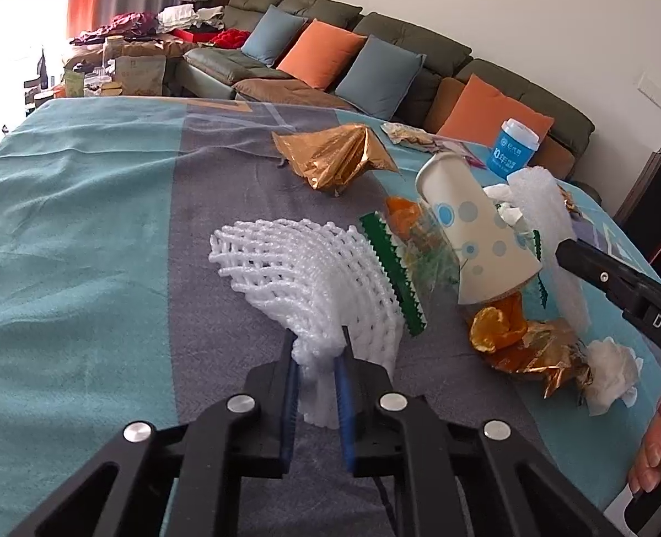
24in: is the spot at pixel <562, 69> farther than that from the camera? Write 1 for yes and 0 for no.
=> 1
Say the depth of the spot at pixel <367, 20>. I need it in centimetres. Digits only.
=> 159.2
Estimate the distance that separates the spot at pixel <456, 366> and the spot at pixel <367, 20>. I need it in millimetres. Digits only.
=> 2069
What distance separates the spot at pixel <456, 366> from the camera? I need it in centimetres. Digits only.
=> 16.6
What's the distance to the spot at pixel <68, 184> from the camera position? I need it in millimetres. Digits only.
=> 165
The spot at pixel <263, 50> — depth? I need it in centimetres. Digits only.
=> 177.8
